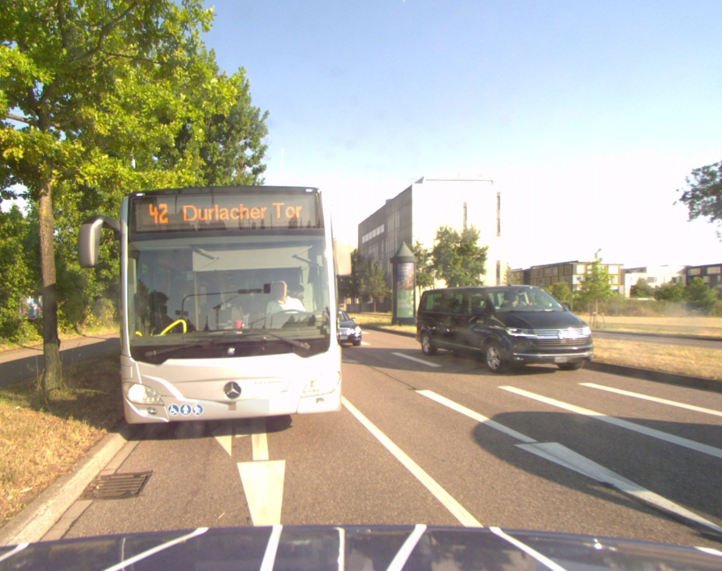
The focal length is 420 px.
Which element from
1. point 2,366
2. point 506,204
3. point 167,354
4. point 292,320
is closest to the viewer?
point 167,354

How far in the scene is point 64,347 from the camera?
43.9 ft

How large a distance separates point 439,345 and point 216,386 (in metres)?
8.69

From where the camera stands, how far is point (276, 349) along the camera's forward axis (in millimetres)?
4502

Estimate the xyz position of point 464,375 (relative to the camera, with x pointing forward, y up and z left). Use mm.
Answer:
(9992, -2032, -2181)

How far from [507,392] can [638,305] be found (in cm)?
6783

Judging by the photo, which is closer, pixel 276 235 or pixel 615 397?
pixel 276 235

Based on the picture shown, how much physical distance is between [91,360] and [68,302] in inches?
308

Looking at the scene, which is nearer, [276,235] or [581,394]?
[276,235]

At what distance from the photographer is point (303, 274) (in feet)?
16.1

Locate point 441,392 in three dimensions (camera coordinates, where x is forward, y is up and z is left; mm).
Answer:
(8238, -1994, -1387)

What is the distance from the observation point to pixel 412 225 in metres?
81.5

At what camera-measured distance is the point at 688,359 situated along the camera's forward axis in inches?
453

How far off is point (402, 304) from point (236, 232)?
2335 cm

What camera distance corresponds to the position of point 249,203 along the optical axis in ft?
14.8

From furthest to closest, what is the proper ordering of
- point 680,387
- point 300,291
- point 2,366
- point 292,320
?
point 2,366 > point 680,387 > point 300,291 > point 292,320

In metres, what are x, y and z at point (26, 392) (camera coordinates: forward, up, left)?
(6.65, -1.94, 6.17)

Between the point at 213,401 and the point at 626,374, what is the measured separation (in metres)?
8.61

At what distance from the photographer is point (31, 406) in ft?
17.2

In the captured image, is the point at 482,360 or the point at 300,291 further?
the point at 482,360

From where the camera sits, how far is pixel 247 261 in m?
4.74

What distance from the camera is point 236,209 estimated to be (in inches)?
183

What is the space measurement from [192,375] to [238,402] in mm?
567
